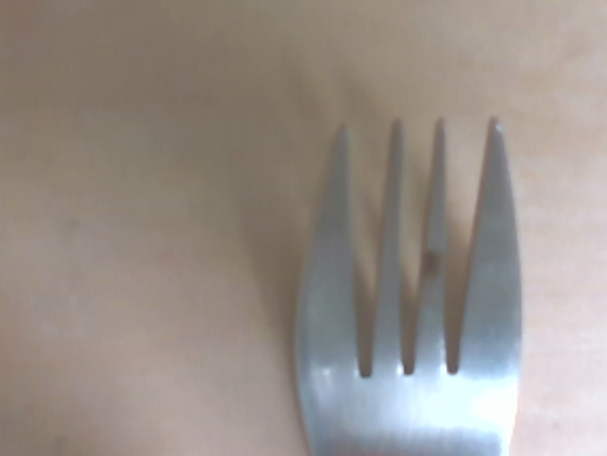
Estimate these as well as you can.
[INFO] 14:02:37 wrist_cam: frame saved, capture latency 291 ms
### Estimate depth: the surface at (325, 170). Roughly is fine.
17 centimeters

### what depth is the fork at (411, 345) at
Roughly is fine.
17 centimeters

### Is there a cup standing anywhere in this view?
No, there isn't

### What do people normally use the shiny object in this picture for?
Eating food

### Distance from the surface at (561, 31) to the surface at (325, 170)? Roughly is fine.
3 centimeters

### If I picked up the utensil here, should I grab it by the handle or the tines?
Handle

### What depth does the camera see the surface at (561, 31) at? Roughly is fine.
16 centimeters

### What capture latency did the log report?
291 ms

